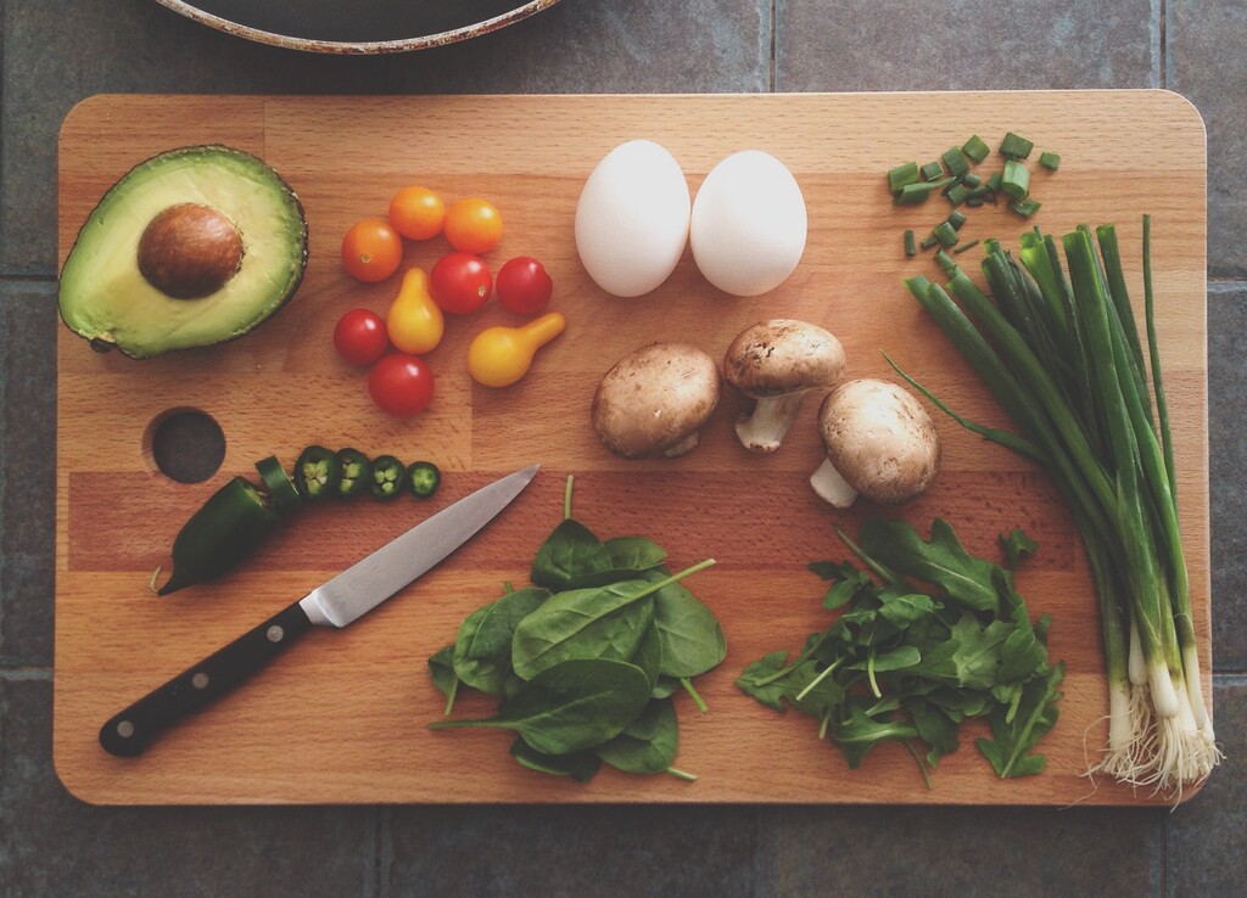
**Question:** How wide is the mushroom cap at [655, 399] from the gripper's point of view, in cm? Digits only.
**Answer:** 5.1

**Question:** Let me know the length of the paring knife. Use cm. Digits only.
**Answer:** 19.6

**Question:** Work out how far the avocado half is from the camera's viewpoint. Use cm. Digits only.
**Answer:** 44.7

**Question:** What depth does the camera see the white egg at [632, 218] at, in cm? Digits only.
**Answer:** 46.5

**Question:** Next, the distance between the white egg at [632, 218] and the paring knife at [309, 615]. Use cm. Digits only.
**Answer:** 19.6

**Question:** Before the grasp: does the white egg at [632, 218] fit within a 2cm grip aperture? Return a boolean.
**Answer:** false

